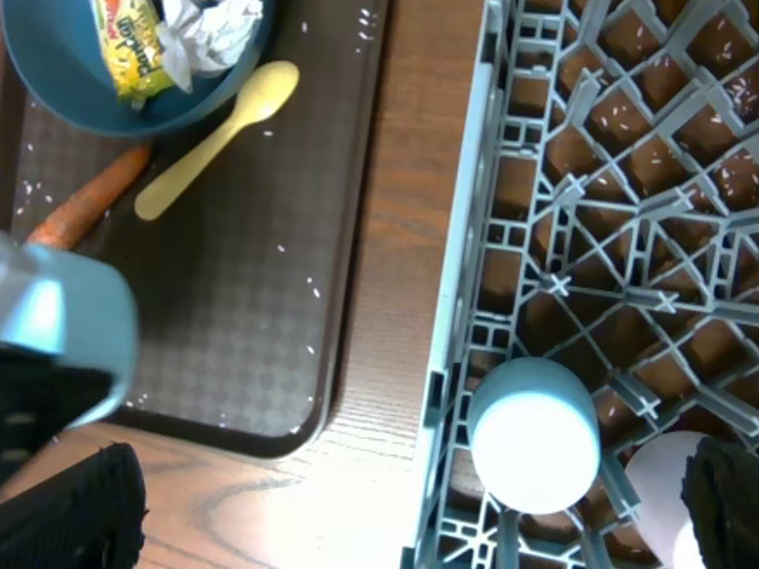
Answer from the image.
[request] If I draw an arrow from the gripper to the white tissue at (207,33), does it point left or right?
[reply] left
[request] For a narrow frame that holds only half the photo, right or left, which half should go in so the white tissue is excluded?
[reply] right
